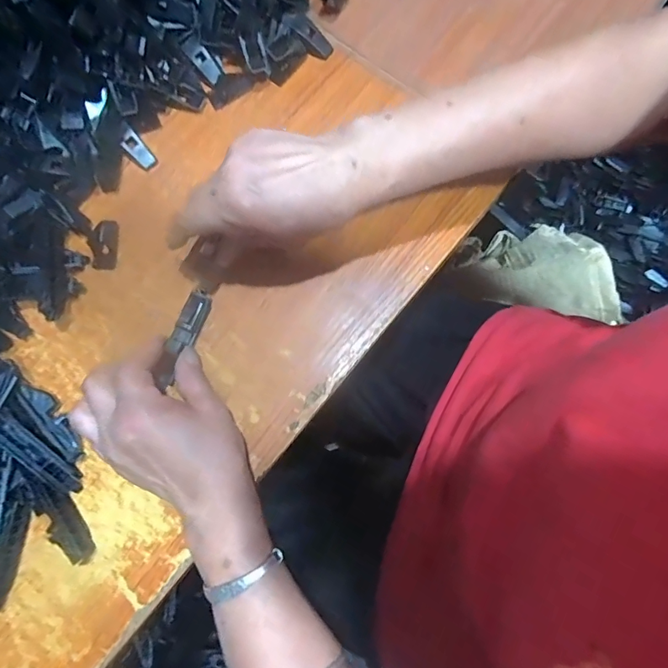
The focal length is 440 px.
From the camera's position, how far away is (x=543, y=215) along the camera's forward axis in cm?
80.0

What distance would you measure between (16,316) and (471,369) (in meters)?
0.408

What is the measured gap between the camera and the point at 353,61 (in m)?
0.404

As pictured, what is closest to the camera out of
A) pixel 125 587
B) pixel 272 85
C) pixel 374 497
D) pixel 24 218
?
pixel 125 587

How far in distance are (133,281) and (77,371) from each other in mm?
85

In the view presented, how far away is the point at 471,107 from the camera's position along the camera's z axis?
0.269 metres

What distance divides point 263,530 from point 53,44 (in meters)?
0.411

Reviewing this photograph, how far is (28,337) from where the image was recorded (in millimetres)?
362

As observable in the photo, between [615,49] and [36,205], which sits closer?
[615,49]

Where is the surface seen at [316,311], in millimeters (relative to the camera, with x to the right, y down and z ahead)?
(-14, -19, 358)

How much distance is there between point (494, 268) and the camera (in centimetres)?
62.7

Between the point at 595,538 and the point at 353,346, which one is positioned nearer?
the point at 595,538

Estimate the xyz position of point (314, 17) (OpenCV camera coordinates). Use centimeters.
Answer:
(-1.8, -29.4, 41.2)

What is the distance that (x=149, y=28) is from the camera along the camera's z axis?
38.1 centimetres

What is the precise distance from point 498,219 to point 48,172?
22.58 inches

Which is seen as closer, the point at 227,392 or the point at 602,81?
the point at 602,81

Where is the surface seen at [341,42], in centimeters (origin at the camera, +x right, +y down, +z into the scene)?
(0.7, -26.8, 40.8)

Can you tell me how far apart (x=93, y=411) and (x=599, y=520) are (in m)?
0.309

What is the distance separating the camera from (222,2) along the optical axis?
0.385 metres

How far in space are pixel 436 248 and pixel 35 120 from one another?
1.148ft

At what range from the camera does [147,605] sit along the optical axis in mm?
315

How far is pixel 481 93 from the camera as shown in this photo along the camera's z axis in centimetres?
26.9

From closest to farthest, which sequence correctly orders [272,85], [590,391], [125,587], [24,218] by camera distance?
[590,391], [125,587], [24,218], [272,85]
